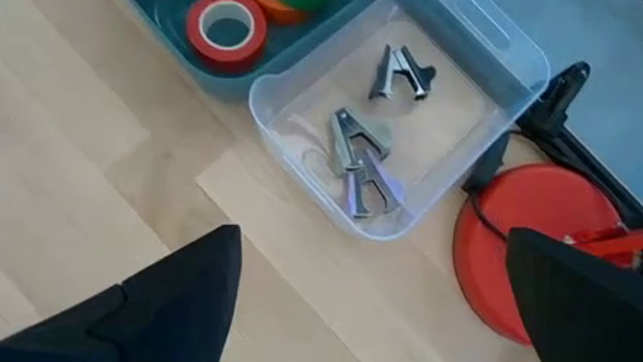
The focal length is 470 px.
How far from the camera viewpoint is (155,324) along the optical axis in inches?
2.62

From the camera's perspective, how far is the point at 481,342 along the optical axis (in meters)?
0.375

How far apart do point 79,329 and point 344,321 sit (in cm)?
31.9

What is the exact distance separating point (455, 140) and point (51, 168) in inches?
12.67

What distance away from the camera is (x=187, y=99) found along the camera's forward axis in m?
0.383

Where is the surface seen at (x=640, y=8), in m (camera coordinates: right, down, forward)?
(1.023, -0.553, 1.460)

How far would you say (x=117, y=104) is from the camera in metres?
0.374

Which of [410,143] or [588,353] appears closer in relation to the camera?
[588,353]

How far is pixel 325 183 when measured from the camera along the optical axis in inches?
15.11

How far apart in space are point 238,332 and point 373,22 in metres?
0.270

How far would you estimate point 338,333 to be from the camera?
0.362 m

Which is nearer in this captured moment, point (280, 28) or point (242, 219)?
point (242, 219)

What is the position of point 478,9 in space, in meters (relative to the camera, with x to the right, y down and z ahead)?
(0.122, -0.133, 0.360)

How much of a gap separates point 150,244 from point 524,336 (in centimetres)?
29.1

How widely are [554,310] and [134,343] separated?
0.072 meters

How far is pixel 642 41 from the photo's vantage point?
143.5 centimetres

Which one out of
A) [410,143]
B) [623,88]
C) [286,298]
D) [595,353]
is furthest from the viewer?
[623,88]

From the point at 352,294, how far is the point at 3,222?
10.26 inches

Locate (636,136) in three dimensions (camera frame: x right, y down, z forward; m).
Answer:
(0.935, -0.132, 1.368)

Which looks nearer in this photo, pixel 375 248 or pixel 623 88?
pixel 375 248

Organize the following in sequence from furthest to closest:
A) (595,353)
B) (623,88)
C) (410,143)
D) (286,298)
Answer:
(623,88) > (410,143) > (286,298) > (595,353)

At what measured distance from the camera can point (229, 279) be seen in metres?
0.098

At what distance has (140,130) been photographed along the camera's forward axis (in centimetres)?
37.3
